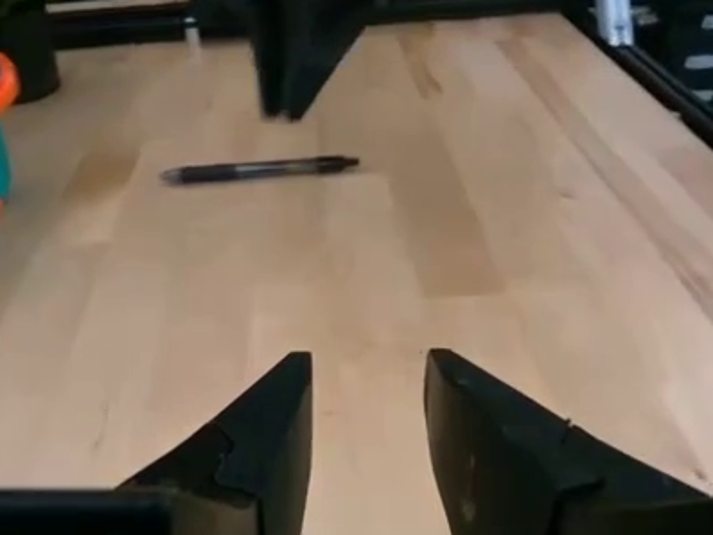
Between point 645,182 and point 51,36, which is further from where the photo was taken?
point 51,36

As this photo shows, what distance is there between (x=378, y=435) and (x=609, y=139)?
31.4 centimetres

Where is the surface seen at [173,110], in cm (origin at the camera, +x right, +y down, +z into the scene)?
(-16.3, -13.9, 50.6)

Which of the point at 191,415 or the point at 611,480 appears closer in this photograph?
the point at 611,480

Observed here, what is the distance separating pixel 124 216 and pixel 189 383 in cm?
16.1

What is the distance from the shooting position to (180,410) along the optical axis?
0.265m

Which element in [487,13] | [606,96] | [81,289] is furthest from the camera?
[487,13]

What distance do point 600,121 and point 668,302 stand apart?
0.207 metres

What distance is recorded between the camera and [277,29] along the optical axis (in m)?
0.339

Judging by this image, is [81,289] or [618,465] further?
[81,289]

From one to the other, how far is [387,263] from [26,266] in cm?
22.3

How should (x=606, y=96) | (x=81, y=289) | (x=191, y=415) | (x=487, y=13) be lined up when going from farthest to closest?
(x=487, y=13), (x=606, y=96), (x=81, y=289), (x=191, y=415)

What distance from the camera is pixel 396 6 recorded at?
2.126ft

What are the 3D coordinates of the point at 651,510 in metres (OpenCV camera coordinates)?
(0.024, 0.020, 0.049)

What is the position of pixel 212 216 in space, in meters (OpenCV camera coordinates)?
(-0.096, -0.034, 0.383)

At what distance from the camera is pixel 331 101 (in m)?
0.510

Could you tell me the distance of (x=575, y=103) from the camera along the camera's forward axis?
496 mm

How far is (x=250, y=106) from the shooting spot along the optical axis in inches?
19.87

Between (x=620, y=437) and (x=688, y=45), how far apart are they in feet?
2.053

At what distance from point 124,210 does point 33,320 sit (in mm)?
106

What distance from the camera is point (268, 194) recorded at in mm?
401

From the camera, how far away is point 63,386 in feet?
0.903

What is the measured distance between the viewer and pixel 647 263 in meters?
0.340
